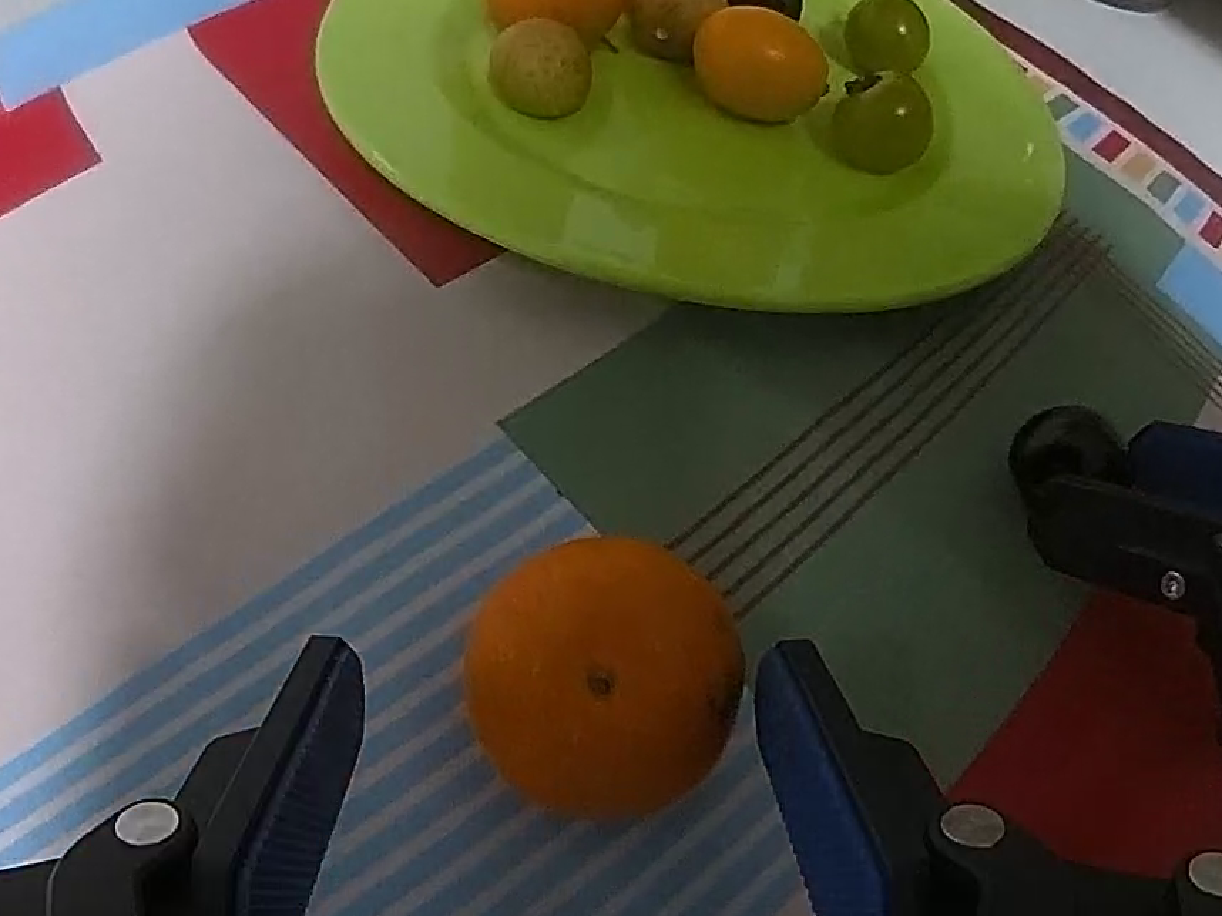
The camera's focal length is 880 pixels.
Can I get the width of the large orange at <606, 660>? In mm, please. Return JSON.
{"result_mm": 39}
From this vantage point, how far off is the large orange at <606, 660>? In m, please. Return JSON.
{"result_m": 0.111}
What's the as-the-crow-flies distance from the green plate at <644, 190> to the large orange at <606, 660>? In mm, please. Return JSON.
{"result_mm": 132}
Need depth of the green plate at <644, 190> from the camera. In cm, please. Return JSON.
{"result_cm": 20.8}
